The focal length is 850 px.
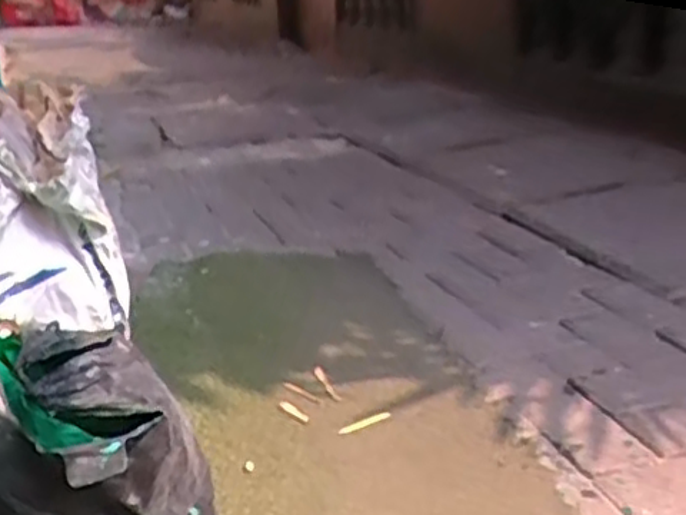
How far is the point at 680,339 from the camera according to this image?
1.475 meters

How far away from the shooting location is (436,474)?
3.570ft

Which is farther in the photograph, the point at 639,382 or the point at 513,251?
the point at 513,251

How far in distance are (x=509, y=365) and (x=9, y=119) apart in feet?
2.904

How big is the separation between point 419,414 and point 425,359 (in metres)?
0.150

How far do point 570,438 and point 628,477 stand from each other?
11.2cm

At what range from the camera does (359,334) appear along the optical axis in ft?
5.012

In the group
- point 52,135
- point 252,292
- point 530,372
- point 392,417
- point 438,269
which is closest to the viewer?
point 52,135

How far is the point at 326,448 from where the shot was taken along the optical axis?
1.153m

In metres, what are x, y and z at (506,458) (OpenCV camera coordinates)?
(0.213, 0.262, 1.114)

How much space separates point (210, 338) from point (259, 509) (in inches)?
23.12

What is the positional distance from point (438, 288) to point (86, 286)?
1.017 m

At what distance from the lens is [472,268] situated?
2026 millimetres

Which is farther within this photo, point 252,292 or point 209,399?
point 252,292

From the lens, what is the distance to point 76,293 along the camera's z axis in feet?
3.219

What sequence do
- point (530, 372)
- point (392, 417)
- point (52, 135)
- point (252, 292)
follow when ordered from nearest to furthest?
1. point (52, 135)
2. point (392, 417)
3. point (530, 372)
4. point (252, 292)

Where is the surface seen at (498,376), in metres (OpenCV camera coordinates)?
(0.260, 0.201, 1.434)

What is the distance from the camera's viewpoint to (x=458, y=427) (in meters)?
1.200

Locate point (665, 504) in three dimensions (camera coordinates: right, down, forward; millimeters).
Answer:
(384, 294, 1026)

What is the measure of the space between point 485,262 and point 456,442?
939 millimetres

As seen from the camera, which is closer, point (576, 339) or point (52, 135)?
point (52, 135)

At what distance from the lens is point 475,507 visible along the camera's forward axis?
1.006m

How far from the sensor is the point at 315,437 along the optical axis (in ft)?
3.875
